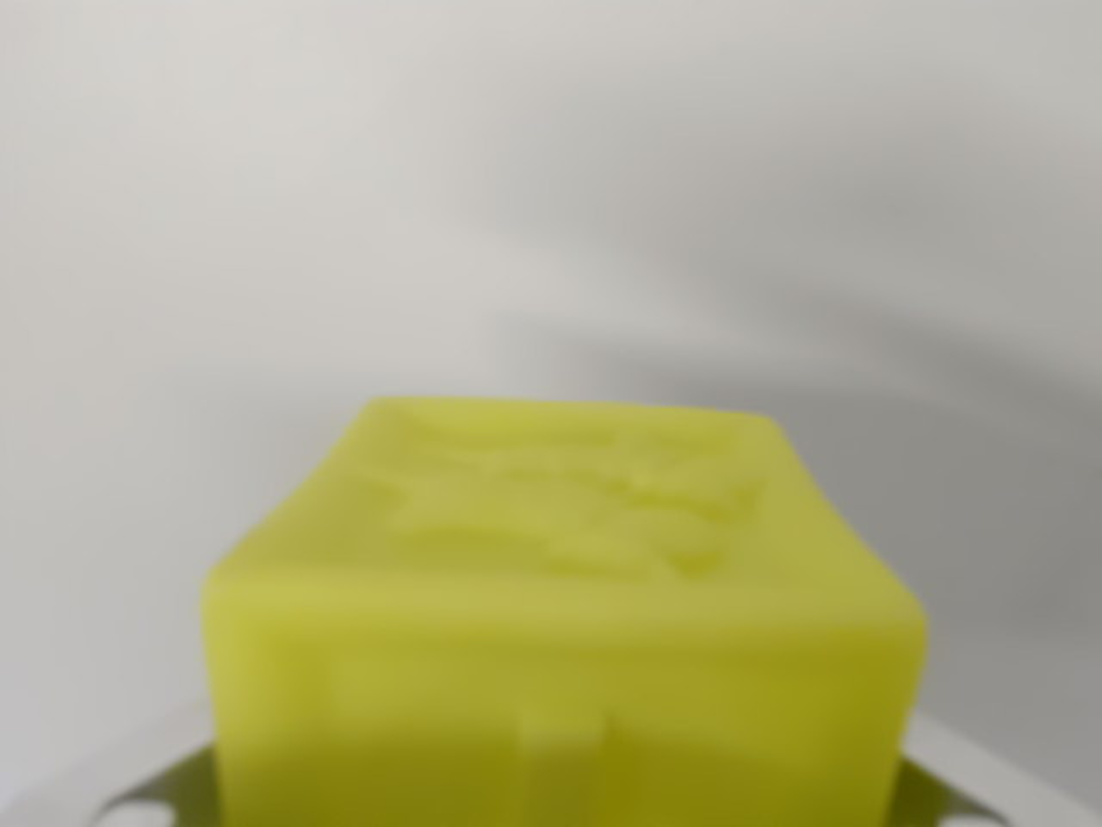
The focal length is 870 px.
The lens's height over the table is 18.7 cm.
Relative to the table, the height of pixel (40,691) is 0.0 cm.
